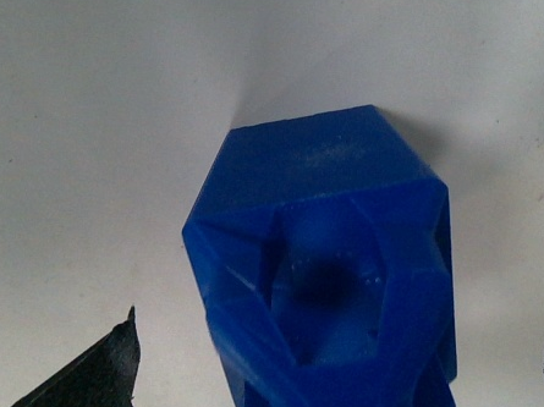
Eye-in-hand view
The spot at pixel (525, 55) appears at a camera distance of 5.3 in.
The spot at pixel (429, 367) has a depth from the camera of 2.8 in.
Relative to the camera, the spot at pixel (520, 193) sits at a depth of 5.9 in.
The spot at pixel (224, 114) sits 5.6 in from the camera.
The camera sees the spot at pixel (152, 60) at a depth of 5.4 in.
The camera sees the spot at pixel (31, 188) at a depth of 6.0 in.
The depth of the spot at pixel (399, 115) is 5.5 in.
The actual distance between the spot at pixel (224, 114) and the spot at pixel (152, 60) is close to 1.0 in.
